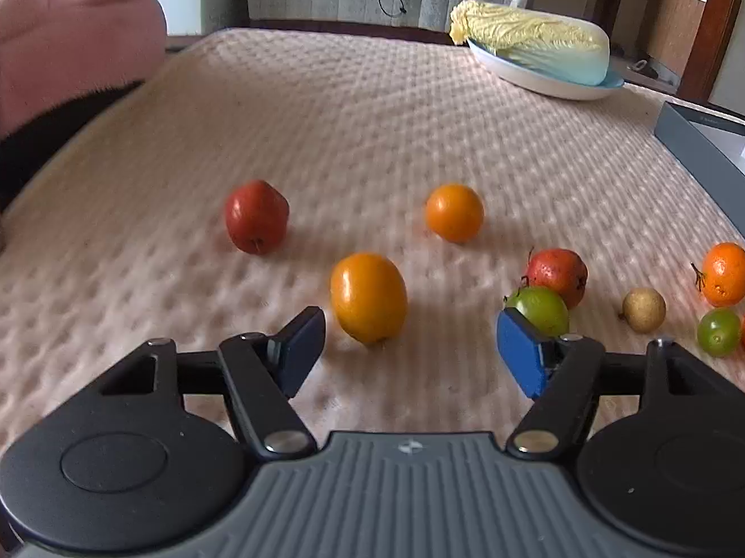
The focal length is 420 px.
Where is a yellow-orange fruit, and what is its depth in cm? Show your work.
Position in the image: (368, 297)
Endpoints: (366, 252), (371, 345)
Apparent span = √((371 − 366)² + (345 − 252)²) = 93 px
Actual span ≈ 3.7 cm
Distance from the camera = focal length × actual span / apparent span = 420 × 3.7 / 93 = 16.7 cm
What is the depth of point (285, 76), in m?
0.38
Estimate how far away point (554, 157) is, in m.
0.33
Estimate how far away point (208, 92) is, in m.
0.34
